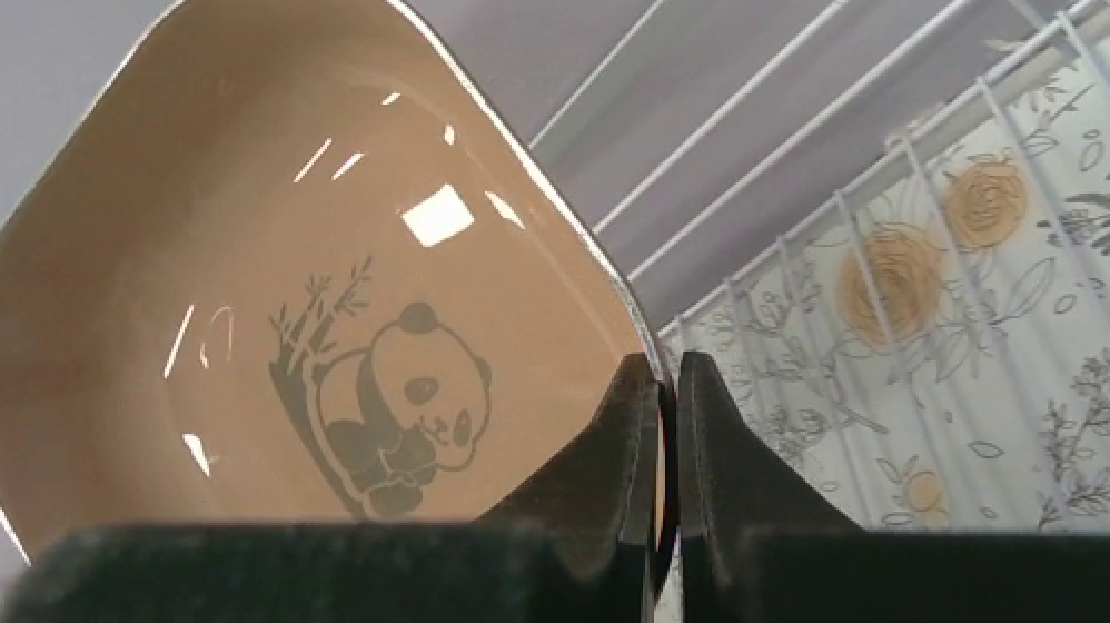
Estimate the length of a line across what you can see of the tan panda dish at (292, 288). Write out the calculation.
Physical size ≈ 13.3 cm
Edges: (0, 512), (501, 127)
Apparent size = √((501 − 0)² + (512 − 127)²) = 632 px
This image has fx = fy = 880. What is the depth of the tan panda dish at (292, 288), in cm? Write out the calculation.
Distance from the camera = focal length × physical size ÷ apparent size = 880 × 13.3 ÷ 632 = 18.5 cm
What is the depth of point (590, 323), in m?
0.170
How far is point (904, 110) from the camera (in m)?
0.285
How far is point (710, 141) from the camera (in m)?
0.286
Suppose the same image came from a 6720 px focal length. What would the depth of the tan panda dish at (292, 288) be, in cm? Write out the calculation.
Distance from the camera = focal length × physical size ÷ apparent size = 6720 × 13.3 ÷ 632 = 141.4 cm
